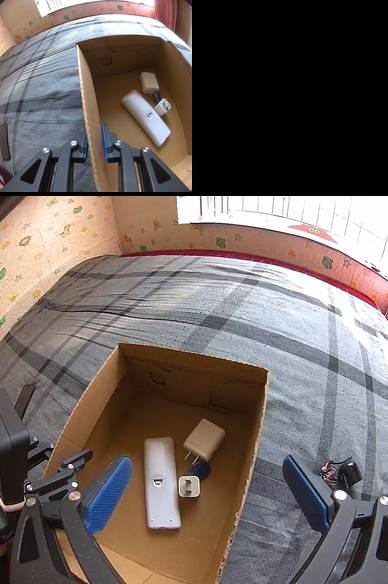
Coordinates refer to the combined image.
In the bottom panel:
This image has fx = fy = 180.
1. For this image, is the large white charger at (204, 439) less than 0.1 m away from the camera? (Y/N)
N
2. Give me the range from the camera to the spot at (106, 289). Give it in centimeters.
68.5 cm or so.
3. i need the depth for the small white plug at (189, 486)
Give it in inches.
About 8.2 in from the camera.
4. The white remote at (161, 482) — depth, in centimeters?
I'd say 22.2 cm.
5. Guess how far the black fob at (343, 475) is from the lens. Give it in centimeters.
I'd estimate 19.0 cm.
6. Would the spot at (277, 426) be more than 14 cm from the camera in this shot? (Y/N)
Y
